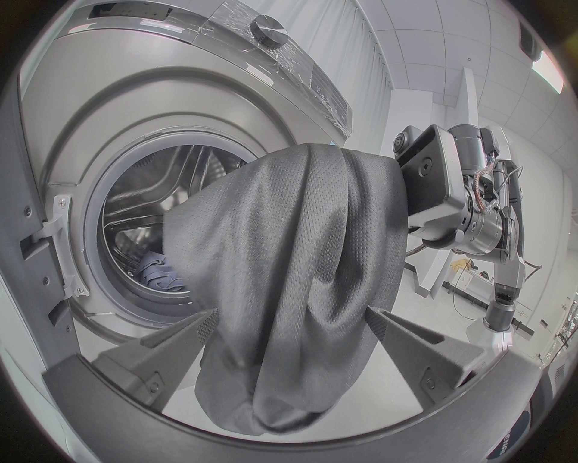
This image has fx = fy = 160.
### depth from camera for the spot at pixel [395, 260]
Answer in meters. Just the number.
0.085

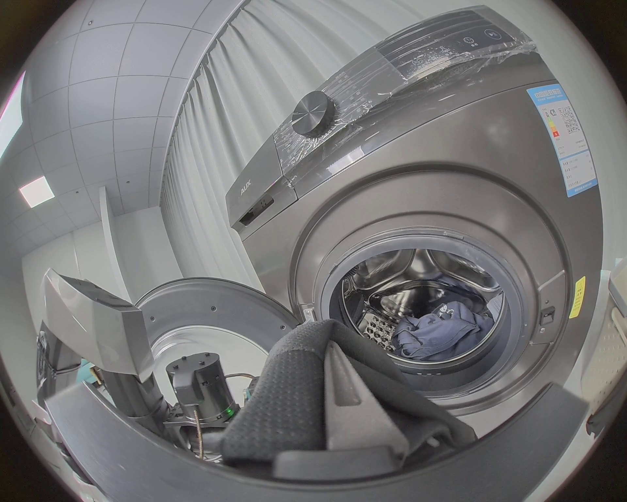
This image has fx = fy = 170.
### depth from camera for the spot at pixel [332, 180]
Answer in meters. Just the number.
0.199

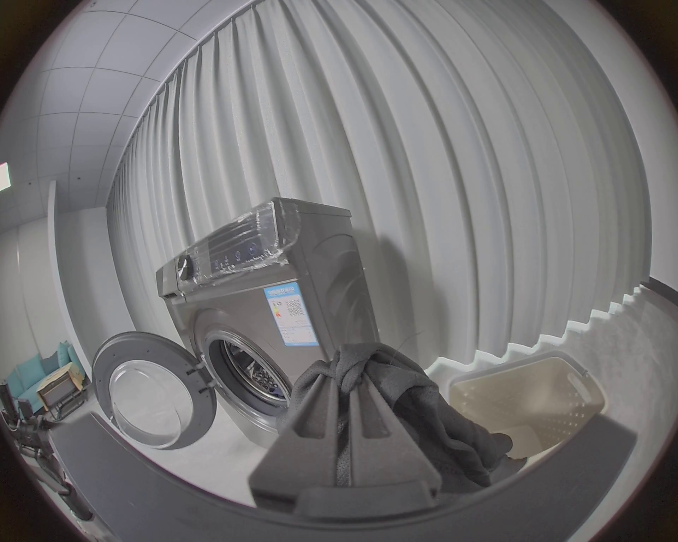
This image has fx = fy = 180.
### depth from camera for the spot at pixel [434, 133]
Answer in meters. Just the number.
0.554

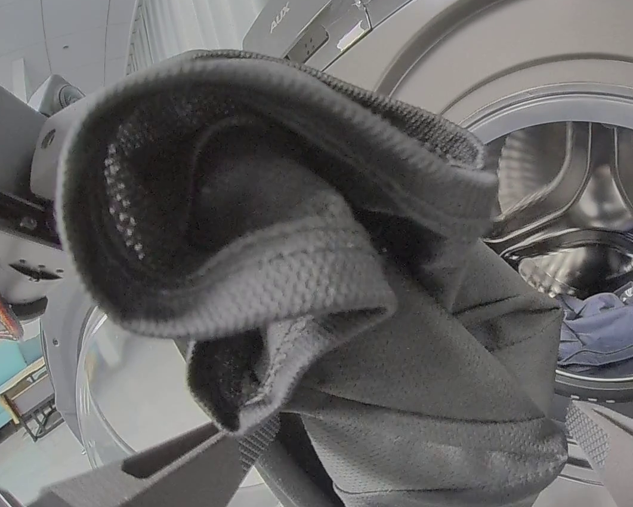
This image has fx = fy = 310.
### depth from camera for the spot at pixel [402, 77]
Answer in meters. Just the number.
0.214

